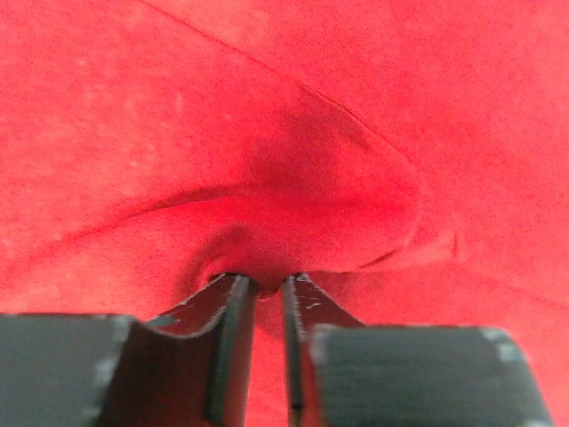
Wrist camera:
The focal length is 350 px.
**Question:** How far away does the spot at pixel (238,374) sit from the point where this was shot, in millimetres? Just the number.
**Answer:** 92

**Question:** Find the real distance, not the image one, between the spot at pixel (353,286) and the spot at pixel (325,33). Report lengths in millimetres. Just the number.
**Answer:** 108

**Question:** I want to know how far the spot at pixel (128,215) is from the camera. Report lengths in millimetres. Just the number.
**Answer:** 139

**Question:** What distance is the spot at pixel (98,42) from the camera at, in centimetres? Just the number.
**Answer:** 11.4

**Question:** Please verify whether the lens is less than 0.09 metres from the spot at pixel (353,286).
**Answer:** No

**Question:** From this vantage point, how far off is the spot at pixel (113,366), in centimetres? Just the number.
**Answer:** 3.3

